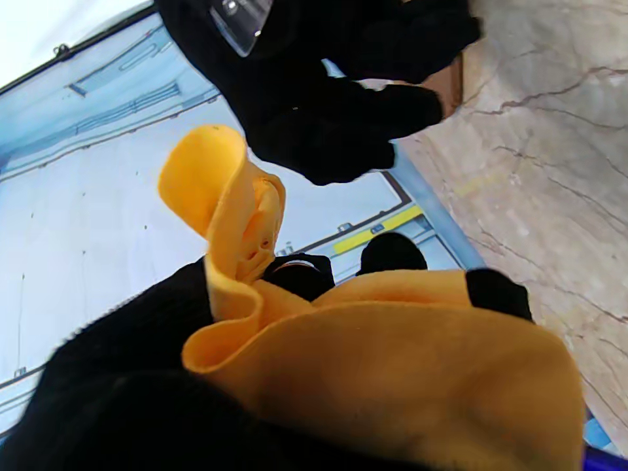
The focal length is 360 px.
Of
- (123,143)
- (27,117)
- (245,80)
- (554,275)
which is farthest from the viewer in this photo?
(27,117)

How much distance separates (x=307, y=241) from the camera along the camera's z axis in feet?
1.738

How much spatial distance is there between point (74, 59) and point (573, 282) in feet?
3.829

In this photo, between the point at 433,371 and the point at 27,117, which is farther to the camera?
the point at 27,117

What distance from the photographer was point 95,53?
931 millimetres

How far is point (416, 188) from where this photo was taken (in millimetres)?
540

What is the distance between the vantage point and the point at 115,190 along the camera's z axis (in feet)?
2.198

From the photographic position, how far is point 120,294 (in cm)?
52.4

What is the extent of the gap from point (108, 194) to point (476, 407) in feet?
2.438

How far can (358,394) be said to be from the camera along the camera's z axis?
0.061 metres

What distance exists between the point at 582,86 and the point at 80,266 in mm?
656

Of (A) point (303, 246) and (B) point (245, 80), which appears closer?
(B) point (245, 80)

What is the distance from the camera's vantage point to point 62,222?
2.111 ft

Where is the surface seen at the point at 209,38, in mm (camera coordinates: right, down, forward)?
(-42, -78, 144)

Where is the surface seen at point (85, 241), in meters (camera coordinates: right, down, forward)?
(-0.388, 0.011, 0.602)

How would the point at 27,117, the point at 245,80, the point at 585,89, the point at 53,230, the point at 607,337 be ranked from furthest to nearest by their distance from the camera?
the point at 27,117
the point at 53,230
the point at 607,337
the point at 585,89
the point at 245,80

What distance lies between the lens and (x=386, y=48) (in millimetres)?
158

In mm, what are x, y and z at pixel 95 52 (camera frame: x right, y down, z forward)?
(-565, -472, 931)

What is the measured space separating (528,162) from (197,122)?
25.88 inches

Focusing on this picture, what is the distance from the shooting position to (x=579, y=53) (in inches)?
8.19

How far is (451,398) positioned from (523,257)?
14.02 inches

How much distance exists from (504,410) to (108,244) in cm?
64.6

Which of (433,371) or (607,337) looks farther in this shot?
(607,337)
